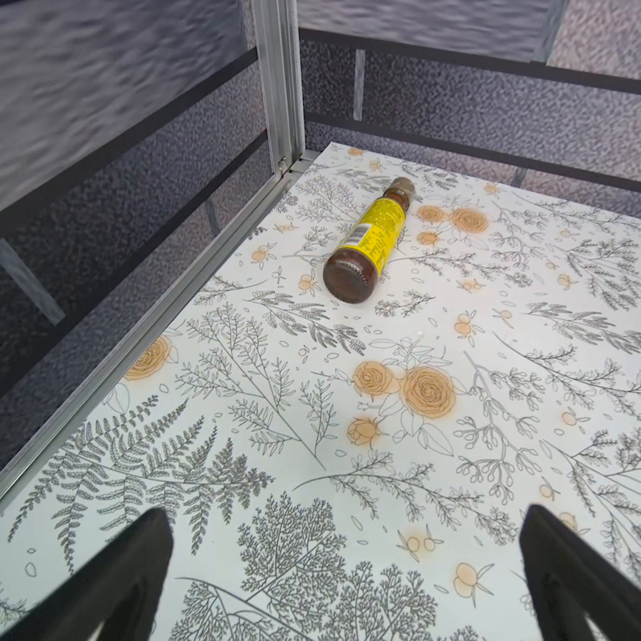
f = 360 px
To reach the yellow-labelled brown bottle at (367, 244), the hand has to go right.
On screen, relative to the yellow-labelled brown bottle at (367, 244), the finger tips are lower.
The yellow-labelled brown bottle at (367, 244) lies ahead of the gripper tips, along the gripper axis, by 8.6 in.
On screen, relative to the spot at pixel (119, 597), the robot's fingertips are higher.
